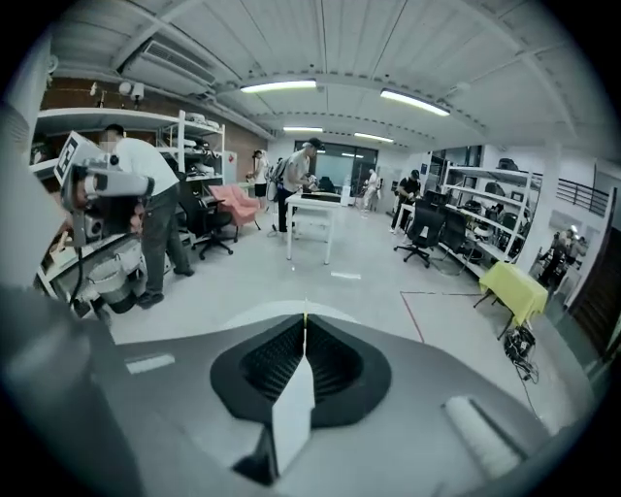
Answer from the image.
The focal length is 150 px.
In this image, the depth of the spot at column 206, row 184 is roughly 2.6 metres.
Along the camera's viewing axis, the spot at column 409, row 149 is 4.4 metres out.
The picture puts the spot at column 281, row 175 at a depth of 2.0 metres.
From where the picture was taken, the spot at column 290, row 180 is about 2.0 metres away.
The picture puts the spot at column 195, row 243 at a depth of 1.9 metres.
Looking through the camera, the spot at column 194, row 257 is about 1.7 metres away.
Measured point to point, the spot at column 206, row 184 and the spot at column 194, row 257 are 1.7 metres apart.
